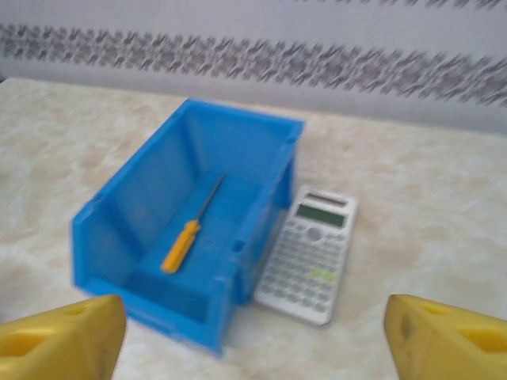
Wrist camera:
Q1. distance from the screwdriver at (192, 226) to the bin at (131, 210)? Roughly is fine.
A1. 0.08 m

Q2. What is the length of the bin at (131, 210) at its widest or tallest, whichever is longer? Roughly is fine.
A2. 0.24 m

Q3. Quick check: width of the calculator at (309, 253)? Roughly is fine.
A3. 0.08 m

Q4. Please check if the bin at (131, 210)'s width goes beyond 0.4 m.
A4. No

